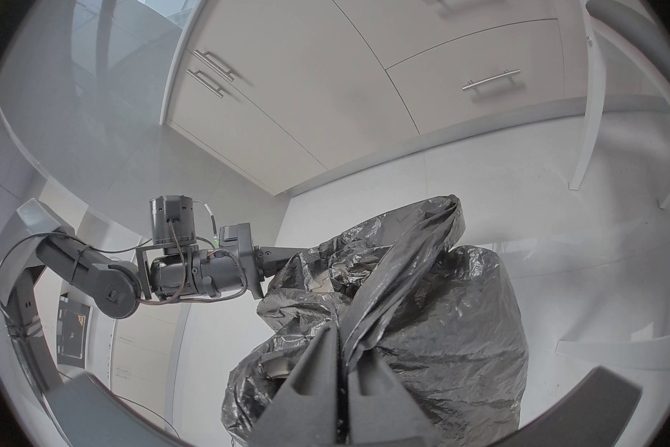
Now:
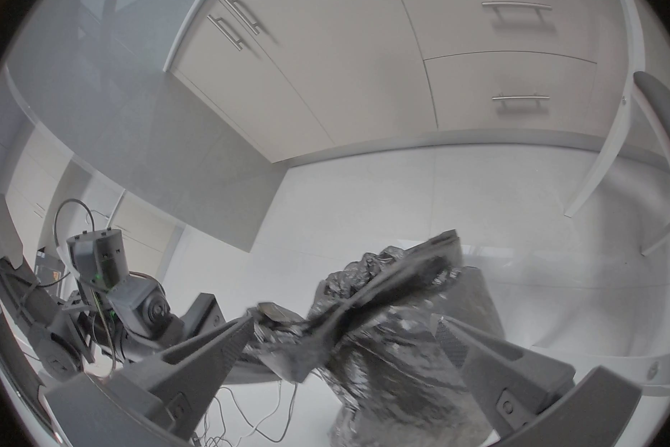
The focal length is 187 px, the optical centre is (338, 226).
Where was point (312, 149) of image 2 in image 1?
[307, 177]
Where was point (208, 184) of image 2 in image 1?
[215, 223]
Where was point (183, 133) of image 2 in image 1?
[186, 179]
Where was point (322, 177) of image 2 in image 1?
[322, 202]
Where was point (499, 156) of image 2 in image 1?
[489, 145]
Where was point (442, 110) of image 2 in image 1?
[417, 113]
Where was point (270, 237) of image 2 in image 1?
hidden
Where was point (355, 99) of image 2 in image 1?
[334, 122]
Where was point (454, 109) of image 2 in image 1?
[429, 110]
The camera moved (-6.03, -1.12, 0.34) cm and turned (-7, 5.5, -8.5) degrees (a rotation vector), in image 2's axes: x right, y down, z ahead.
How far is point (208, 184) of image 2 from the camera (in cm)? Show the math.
Same point in image 1: (215, 223)
Lens distortion: too large to triangulate
Depth by eye: about 67.0 cm
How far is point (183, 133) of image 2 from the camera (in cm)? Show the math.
Same point in image 1: (186, 179)
Lens distortion: too large to triangulate
Depth by eye: about 54.8 cm
